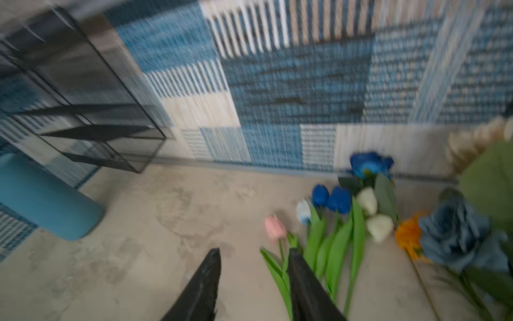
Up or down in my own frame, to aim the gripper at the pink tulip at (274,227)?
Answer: down
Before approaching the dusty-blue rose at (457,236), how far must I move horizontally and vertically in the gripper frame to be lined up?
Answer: right 0.222 metres / down 0.070 metres
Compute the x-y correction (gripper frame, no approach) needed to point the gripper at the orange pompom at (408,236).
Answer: right 0.220 metres / down 0.118 metres
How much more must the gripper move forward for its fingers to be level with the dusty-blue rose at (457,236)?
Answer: 0.074 metres
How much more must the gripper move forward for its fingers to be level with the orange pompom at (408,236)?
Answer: 0.116 metres
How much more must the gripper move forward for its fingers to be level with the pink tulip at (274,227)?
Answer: 0.170 metres
